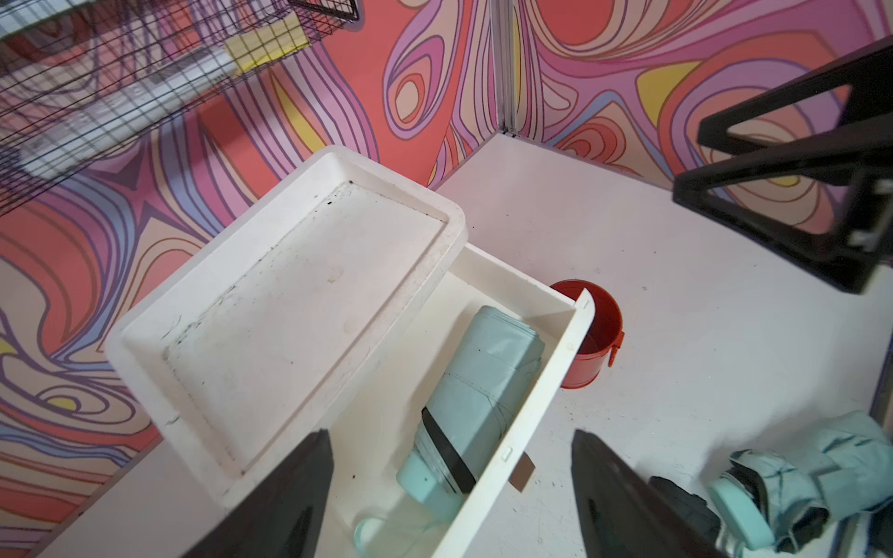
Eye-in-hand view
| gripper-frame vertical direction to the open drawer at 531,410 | Down |
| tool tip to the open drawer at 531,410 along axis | 90 millimeters |
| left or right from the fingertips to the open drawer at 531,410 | Right |
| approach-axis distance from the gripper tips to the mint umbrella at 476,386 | 128 millimeters |
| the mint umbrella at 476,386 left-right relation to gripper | Right |
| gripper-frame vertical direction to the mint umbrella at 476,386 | Down |
